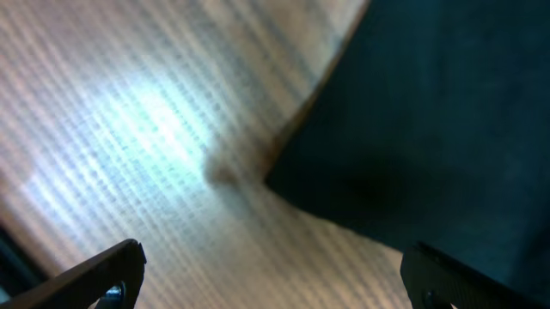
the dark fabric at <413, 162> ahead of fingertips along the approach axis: 3.2 cm
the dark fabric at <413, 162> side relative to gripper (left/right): Right
